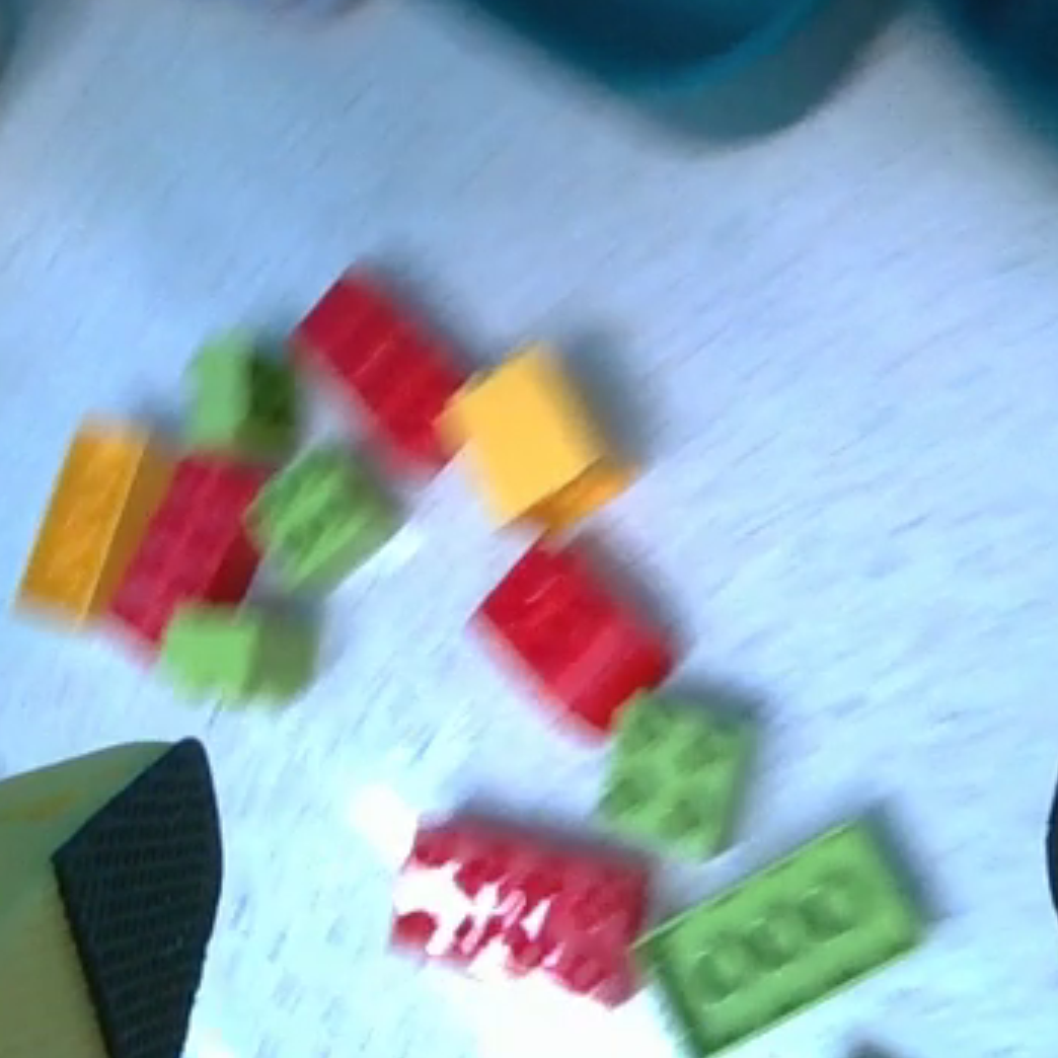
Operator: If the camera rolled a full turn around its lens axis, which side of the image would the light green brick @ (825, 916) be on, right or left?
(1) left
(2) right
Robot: (2) right
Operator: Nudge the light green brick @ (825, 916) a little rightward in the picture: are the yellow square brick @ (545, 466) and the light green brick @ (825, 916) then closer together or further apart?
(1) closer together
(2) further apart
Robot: (2) further apart
